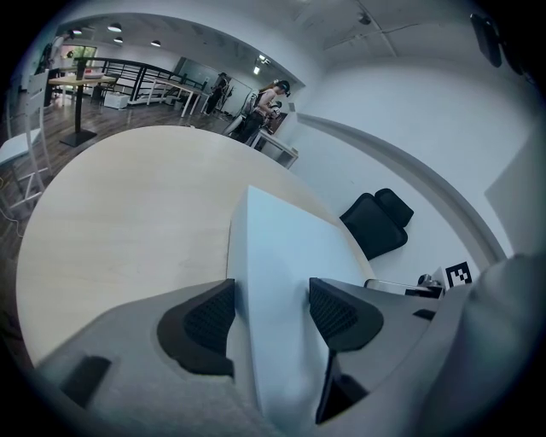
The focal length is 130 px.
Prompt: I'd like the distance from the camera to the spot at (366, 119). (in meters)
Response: Its depth is about 1.026 m.

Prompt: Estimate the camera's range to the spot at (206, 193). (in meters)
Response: 0.233 m from the camera.

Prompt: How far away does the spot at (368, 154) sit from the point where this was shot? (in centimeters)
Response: It's 110.8 cm away.

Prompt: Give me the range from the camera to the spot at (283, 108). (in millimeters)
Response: It's roughly 3045 mm from the lens.

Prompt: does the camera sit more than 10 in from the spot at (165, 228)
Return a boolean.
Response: false

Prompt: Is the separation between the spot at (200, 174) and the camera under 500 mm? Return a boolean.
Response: true

